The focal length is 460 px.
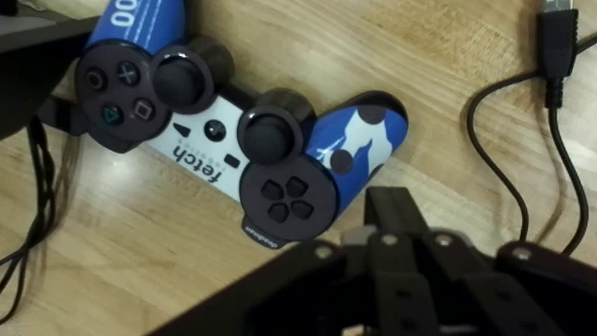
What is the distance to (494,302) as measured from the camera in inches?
3.65

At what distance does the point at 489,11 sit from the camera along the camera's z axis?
0.723 feet

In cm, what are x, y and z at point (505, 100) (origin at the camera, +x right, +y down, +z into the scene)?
(10.4, -3.4, 23.2)

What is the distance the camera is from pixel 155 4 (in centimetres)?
20.7

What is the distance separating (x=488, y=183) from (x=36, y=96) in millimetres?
227

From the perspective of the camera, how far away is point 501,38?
0.732 ft

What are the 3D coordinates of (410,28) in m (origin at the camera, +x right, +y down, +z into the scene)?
(0.055, -0.069, 0.228)

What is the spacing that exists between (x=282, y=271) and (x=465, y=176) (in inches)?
6.52

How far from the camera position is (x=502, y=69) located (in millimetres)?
227

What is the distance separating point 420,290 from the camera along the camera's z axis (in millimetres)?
97

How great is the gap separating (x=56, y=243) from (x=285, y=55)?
7.46 inches

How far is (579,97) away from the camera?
0.226m

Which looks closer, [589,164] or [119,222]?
[589,164]

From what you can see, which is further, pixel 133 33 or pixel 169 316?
pixel 169 316

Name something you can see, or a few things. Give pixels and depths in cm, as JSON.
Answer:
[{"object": "patterned blue handle", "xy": [358, 140], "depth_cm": 21.2}, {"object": "USB plug", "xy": [558, 35], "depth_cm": 20.6}, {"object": "blue-and-black game controller", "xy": [198, 163], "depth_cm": 22.1}]

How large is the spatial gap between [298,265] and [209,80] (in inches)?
4.45

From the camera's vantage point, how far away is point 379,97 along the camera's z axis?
0.221 m
